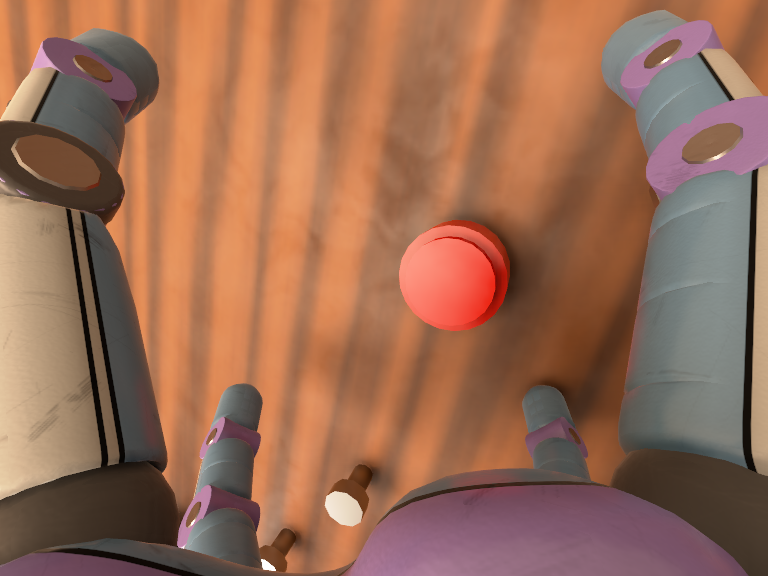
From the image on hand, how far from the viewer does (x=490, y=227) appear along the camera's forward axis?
210 mm

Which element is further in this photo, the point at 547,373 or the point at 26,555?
the point at 547,373

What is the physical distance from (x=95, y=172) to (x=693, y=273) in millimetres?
103

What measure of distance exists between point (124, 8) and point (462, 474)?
324 mm

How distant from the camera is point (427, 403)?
251 mm

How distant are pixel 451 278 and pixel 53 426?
15.8 centimetres

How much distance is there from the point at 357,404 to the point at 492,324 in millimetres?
106

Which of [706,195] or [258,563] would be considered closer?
[706,195]

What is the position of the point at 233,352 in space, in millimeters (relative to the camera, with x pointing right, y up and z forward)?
(-108, -46, 293)

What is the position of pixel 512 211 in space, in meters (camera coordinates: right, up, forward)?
(0.064, 0.038, 0.205)

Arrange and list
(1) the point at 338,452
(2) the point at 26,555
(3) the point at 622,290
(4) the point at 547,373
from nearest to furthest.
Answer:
(2) the point at 26,555
(3) the point at 622,290
(4) the point at 547,373
(1) the point at 338,452

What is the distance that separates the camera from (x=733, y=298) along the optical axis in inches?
2.17

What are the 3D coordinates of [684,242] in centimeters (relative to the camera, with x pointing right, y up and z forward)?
(4.7, 0.7, 6.4)

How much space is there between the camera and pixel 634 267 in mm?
193

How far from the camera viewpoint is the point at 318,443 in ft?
0.949

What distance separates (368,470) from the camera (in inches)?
10.94

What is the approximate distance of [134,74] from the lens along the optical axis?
0.363 ft

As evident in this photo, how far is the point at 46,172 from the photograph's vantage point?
0.069 meters

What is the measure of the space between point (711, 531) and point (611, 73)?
0.119m

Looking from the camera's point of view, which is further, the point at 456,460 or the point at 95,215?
the point at 456,460

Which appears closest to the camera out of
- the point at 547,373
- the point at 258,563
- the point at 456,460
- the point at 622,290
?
the point at 258,563

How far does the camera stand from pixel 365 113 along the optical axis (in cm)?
21.6

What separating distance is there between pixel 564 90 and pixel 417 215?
89mm
